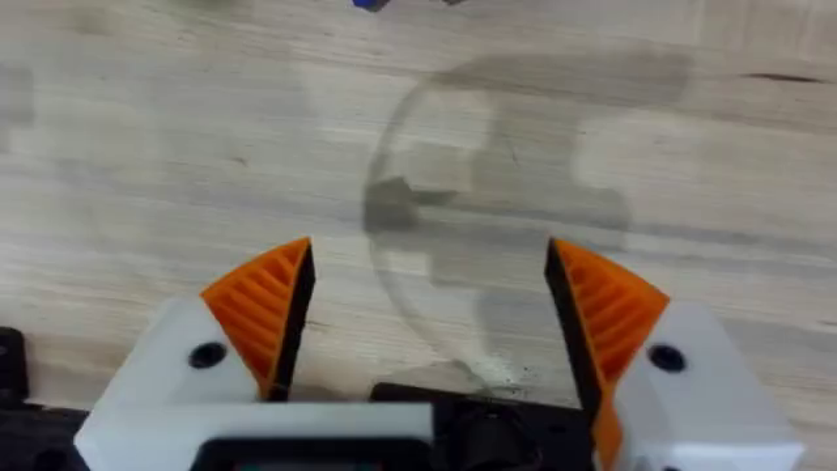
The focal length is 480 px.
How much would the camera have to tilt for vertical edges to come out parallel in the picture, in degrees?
74 deg
